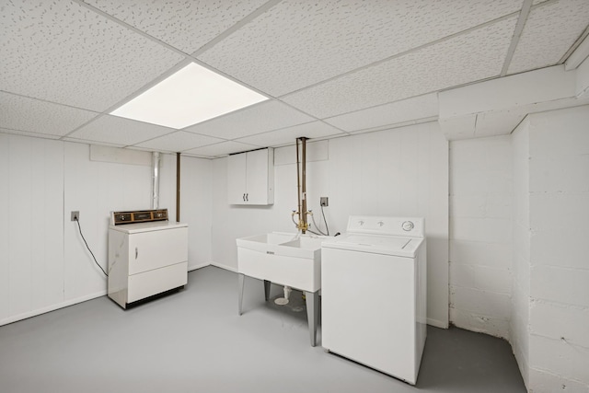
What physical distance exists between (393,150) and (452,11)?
1.75 metres

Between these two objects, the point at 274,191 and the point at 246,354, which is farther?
the point at 274,191

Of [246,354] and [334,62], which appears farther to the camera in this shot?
[246,354]

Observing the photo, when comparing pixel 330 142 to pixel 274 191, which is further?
pixel 274 191

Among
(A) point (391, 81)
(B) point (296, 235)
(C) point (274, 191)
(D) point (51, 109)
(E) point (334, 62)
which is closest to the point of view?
(E) point (334, 62)

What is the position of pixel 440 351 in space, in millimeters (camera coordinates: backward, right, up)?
(-2025, 1196, -1268)

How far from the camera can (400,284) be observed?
65.9 inches

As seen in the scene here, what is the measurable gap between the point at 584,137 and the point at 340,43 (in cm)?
151

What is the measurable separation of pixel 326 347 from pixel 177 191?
3.12m

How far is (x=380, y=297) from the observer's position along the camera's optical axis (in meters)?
1.75

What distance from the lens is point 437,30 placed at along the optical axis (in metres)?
1.04

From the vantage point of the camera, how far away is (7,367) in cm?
186

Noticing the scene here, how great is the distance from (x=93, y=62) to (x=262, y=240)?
7.34ft

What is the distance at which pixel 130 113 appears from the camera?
6.72 ft

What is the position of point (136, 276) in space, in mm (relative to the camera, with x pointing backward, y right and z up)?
(-2826, -1806, -916)

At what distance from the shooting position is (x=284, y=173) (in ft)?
11.4

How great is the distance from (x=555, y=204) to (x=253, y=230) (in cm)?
328

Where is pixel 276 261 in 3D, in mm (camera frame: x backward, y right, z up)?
(-2328, -169, -616)

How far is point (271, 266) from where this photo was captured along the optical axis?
2367 millimetres

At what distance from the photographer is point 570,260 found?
1.43 metres

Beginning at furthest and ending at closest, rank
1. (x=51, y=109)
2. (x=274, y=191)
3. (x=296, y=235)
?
1. (x=274, y=191)
2. (x=296, y=235)
3. (x=51, y=109)

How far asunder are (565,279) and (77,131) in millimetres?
4055

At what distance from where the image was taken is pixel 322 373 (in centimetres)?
179
